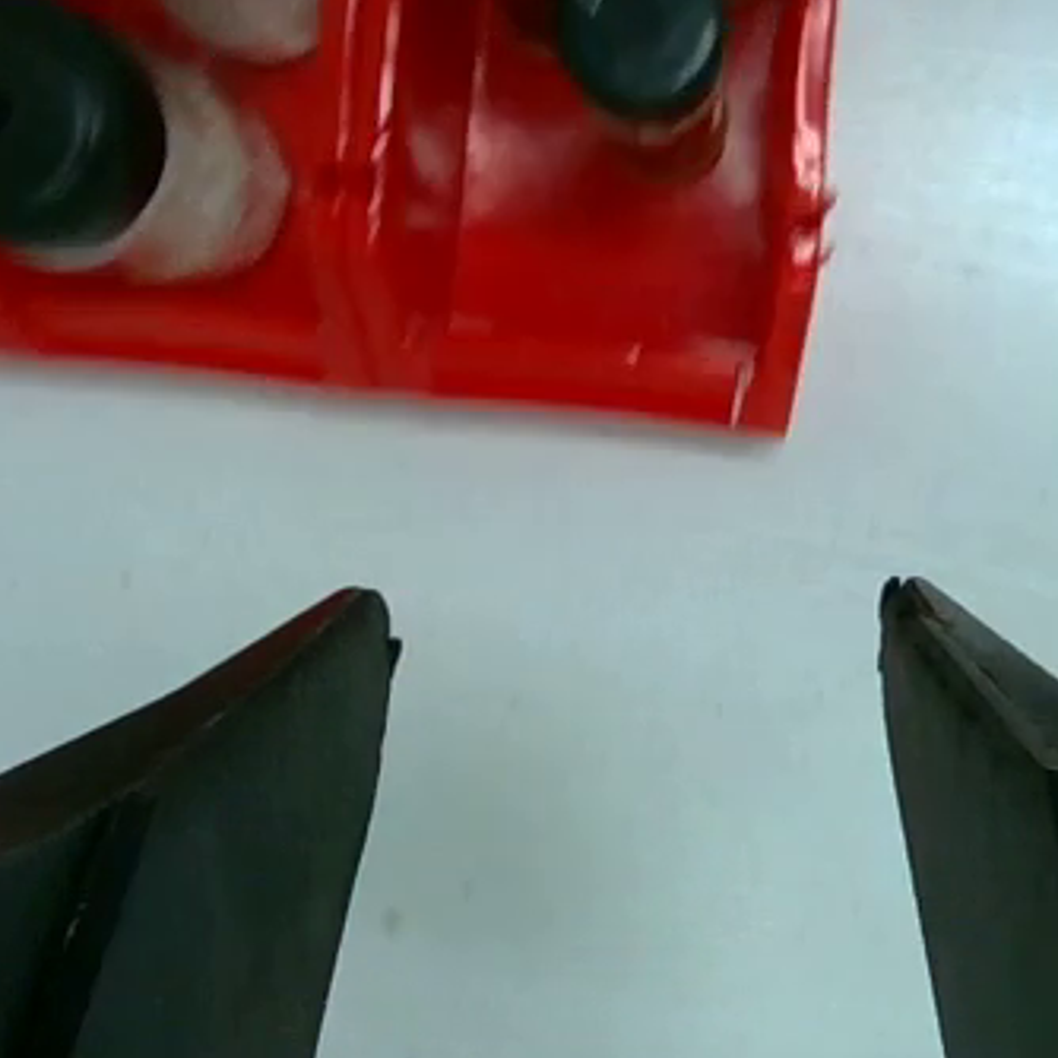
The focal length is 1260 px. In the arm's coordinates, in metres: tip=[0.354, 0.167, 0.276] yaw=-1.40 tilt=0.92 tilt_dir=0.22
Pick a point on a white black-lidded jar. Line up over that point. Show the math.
White black-lidded jar: at (55, 144)
Spot straight below the gripper: (717, 541)
Gap right in the picture: about -0.149 m
Gap up in the picture: about 0.098 m
Picture right, in the arm's axes = (cos(yaw), sin(yaw)) = (cos(-1.40), sin(-1.40)) = (0.170, -0.985)
Picture up, in the arm's axes = (-sin(yaw), cos(yaw)) = (0.985, 0.170)
Move = gap right * picture right + gap up * picture up = -0.149 * (0.170, -0.985) + 0.098 * (0.985, 0.170) = (0.071, 0.163) m
New position = tip + move = (0.354, 0.167) + (0.071, 0.163) = (0.425, 0.330) m
Distance to move = sqrt(0.071^2 + 0.163^2) = 0.178 m
Already lined up (within 0.02 m)? 0.178 >= 0.02, so no
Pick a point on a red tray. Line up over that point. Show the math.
Red tray: at (470, 248)
Spot straight below the gripper: (717, 541)
Gap right in the picture: about -0.075 m
Gap up in the picture: about 0.092 m
Picture right, in the arm's axes = (cos(yaw), sin(yaw)) = (cos(-1.40), sin(-1.40)) = (0.170, -0.985)
Picture up, in the arm's axes = (-sin(yaw), cos(yaw)) = (0.985, 0.170)
Move = gap right * picture right + gap up * picture up = -0.075 * (0.170, -0.985) + 0.092 * (0.985, 0.170) = (0.078, 0.090) m
New position = tip + move = (0.354, 0.167) + (0.078, 0.090) = (0.432, 0.257) m
Distance to move = sqrt(0.078^2 + 0.090^2) = 0.119 m
Already lined up (within 0.02 m)? 0.119 >= 0.02, so no
